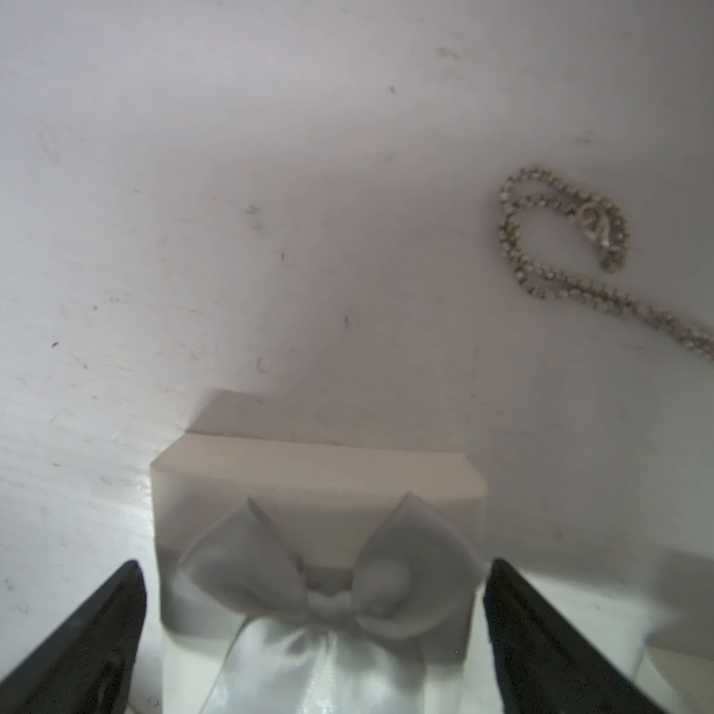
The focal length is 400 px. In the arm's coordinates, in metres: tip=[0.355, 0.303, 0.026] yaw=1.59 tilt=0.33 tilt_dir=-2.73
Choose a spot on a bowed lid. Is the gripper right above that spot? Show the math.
Bowed lid: at (317, 472)
Going straight down, the gripper lands at: (318, 581)
Gap right in the picture ≈ -0.001 m
Gap up in the picture ≈ 0.025 m
Picture right, in the arm's axes = (cos(yaw), sin(yaw)) = (cos(1.59), sin(1.59)) = (-0.019, 1.000)
Picture up, in the arm's axes = (-sin(yaw), cos(yaw)) = (-1.000, -0.019)
Move = gap right × picture right + gap up × picture up = -0.001 × (-0.019, 1.000) + 0.025 × (-1.000, -0.019) = (-0.025, -0.001) m
Target = tip + move = (0.355, 0.303) + (-0.025, -0.001) = (0.330, 0.302) m
Distance to move = √((-0.025)² + (-0.001)²) = 0.025 m
Lined up (within 0.02 m)? 0.025 ≥ 0.02, so no
